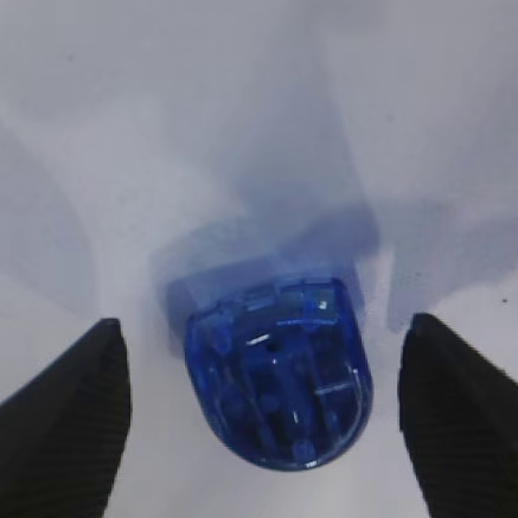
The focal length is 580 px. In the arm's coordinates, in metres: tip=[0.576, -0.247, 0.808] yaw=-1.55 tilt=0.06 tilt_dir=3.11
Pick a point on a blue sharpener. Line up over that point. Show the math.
Blue sharpener: at (277, 369)
Spot straight below the gripper: (262, 333)
Offset right in the image ~ 0.003 m
Offset up in the image ~ -0.006 m
Image right, in the arm's axes = (cos(yaw), sin(yaw)) = (cos(-1.55), sin(-1.55)) = (0.021, -1.000)
Image up, in the arm's axes = (-sin(yaw), cos(yaw)) = (1.000, 0.021)
Move = offset right * image right + offset up * image up = 0.003 * (0.021, -1.000) + (-0.006) * (1.000, 0.021) = (-0.006, -0.003) m
Target = tip + move = (0.576, -0.247) + (-0.006, -0.003) = (0.570, -0.250) m
Distance to move = sqrt((-0.006)**2 + (-0.003)**2) = 0.007 m
Lined up already (within 0.02 m)? 0.007 < 0.02, so yes
